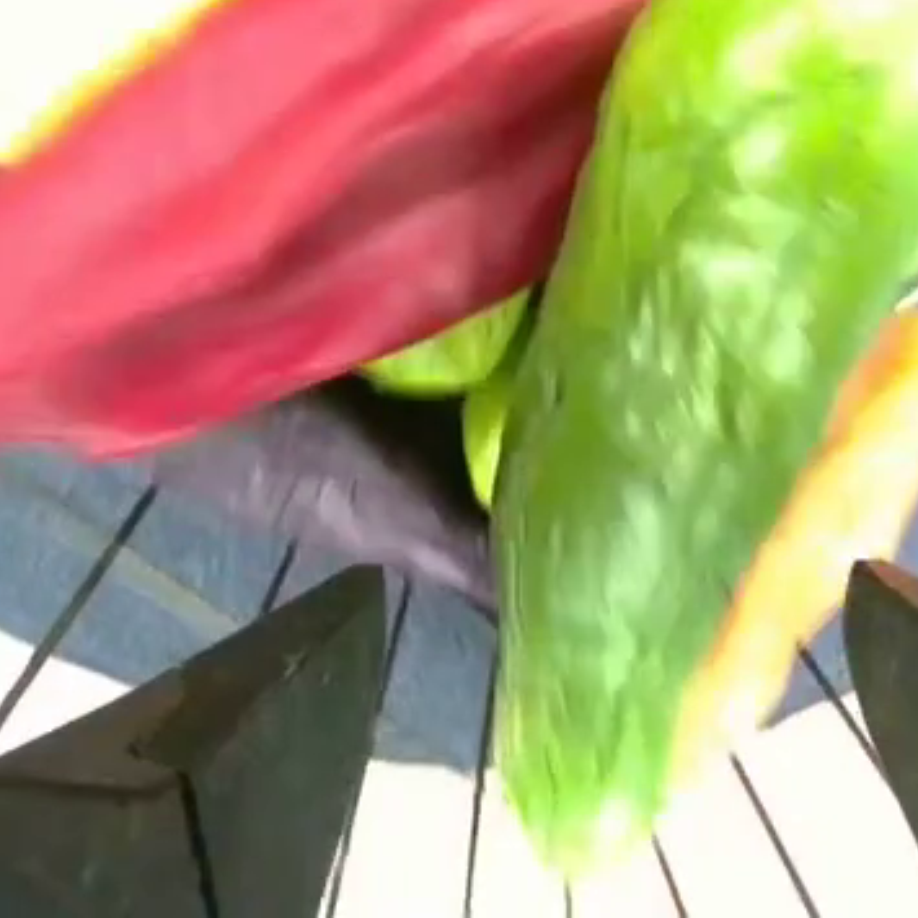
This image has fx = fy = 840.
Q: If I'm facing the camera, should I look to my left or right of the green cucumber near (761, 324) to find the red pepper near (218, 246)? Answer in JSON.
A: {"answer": "right"}
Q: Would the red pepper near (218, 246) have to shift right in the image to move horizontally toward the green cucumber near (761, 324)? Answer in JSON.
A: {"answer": "yes"}
